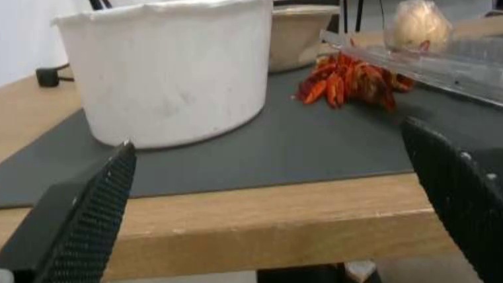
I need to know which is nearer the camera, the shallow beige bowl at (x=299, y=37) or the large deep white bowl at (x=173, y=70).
The large deep white bowl
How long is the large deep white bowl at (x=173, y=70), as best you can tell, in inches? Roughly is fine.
Approximately 7 inches
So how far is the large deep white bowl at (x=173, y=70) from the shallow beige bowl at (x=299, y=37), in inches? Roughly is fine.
Approximately 10 inches
